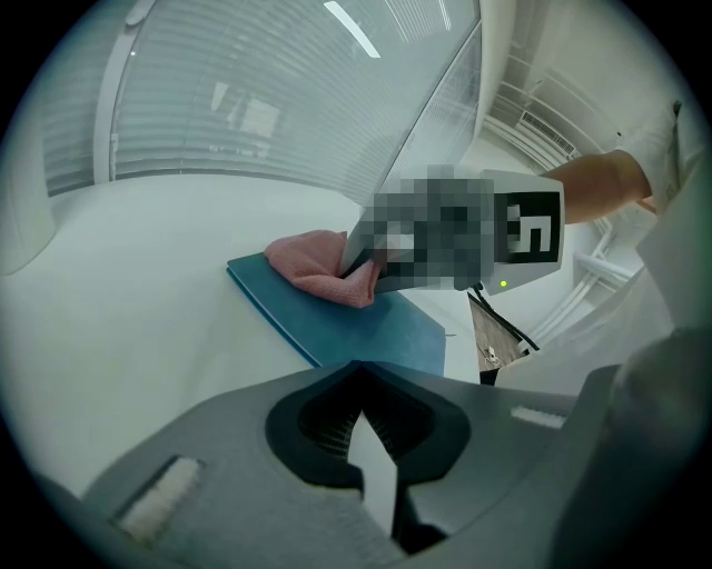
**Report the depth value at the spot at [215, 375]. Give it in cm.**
About 7.5 centimetres.

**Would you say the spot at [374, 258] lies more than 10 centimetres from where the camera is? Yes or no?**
Yes.

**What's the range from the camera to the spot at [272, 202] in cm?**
About 28.4 centimetres.

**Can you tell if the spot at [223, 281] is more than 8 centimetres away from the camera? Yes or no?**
Yes.

